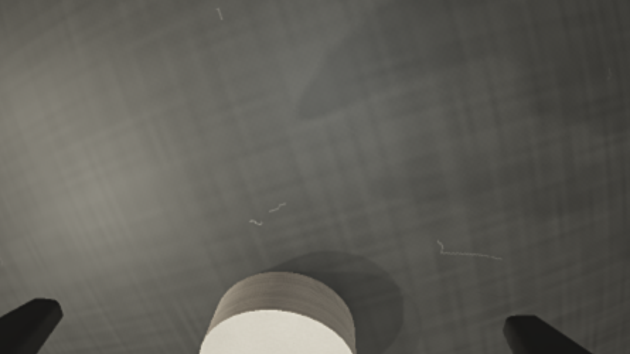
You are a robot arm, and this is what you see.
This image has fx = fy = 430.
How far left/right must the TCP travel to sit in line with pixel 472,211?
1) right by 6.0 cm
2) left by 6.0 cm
1) right by 6.0 cm
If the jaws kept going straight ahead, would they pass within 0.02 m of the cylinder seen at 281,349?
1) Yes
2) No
2) No
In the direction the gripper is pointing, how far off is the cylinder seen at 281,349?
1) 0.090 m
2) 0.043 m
2) 0.043 m
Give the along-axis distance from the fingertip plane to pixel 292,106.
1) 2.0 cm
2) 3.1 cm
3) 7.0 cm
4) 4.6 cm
3) 7.0 cm
